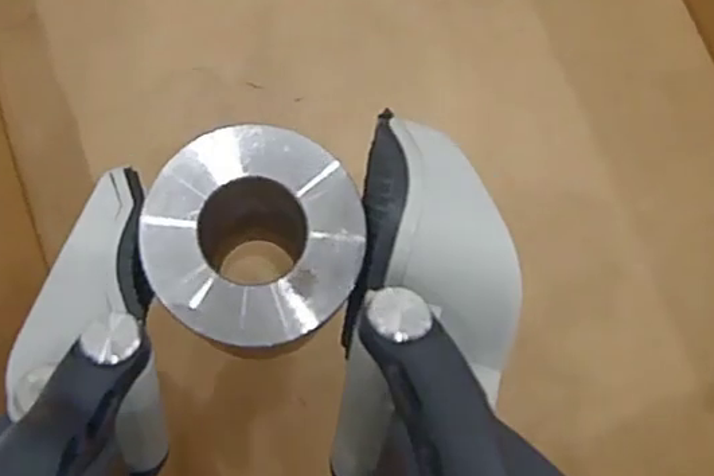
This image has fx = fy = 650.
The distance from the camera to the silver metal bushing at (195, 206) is 11.1 centimetres.
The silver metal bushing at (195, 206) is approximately 3.8 centimetres in width.
